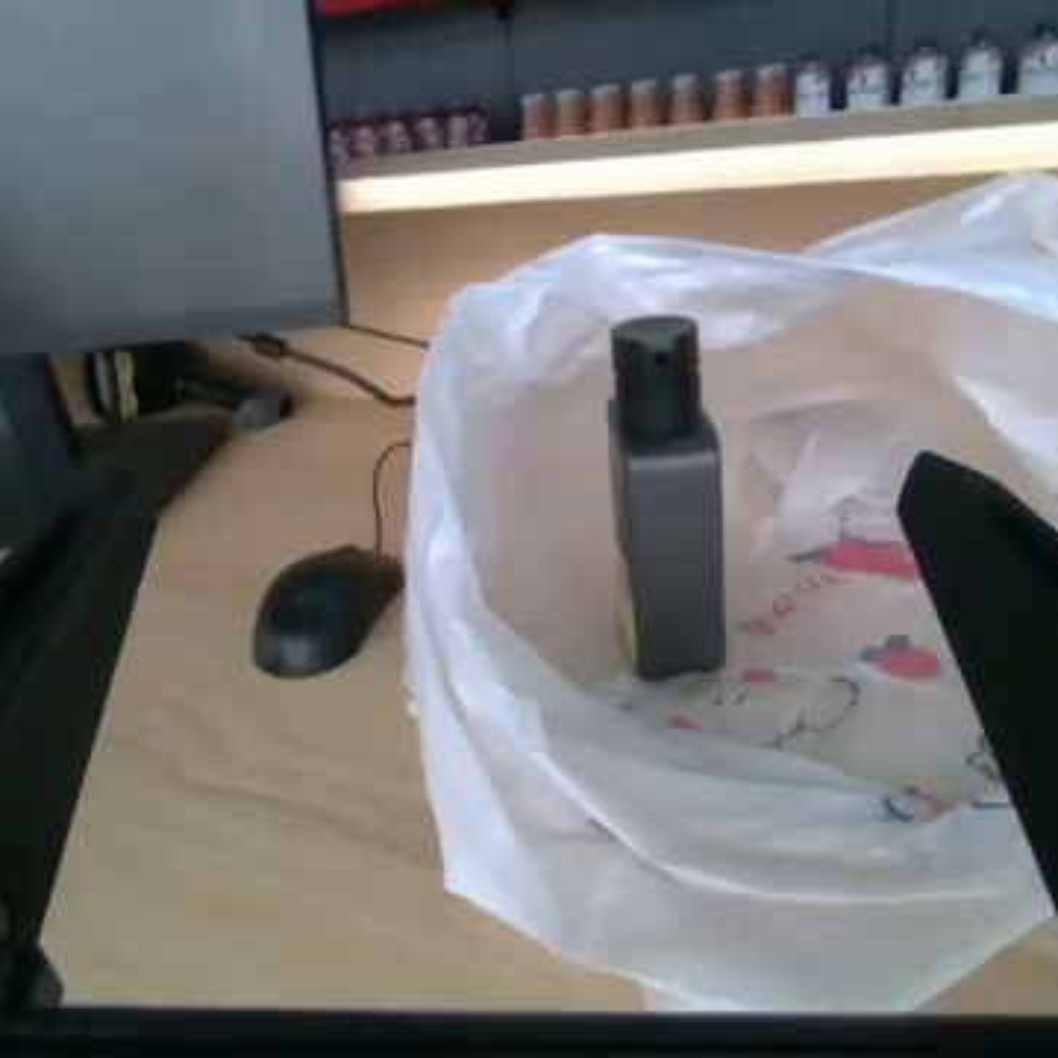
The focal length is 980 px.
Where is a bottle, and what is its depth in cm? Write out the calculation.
Position in the image: (662, 515)
Edges: (652, 319), (684, 673)
Apparent size = √((684 - 652)² + (673 - 319)²) = 355 px
Real size ≈ 13.8 cm
Distance from the camera = focal length · real size / apparent size = 980 · 13.8 / 355 = 38.1 cm
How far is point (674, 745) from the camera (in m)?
0.336
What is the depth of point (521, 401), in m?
0.374
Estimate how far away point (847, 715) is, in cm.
35.2
